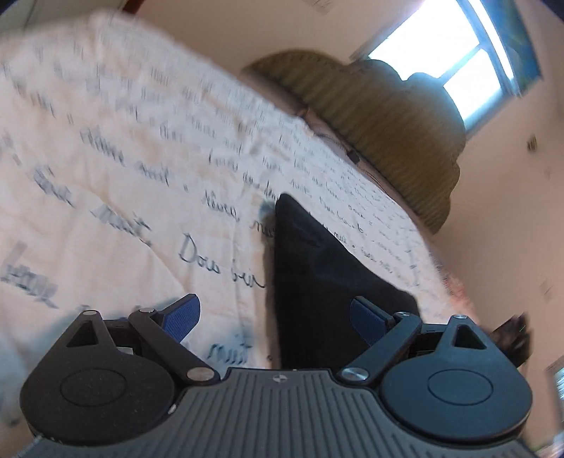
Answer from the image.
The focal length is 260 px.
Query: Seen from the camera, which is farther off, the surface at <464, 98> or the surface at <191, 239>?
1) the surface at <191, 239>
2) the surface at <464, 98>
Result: 2
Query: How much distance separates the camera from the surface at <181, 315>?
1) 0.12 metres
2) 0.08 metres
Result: 1
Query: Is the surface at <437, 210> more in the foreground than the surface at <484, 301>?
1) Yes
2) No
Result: 2
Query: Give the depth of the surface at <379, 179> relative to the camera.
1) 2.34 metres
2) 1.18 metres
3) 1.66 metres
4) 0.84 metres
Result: 3
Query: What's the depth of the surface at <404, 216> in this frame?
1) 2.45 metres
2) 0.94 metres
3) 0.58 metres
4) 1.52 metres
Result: 2
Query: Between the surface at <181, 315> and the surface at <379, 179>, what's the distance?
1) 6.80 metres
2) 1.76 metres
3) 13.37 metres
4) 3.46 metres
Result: 2
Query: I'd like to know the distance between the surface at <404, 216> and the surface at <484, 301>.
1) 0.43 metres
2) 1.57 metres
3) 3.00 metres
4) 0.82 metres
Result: 2
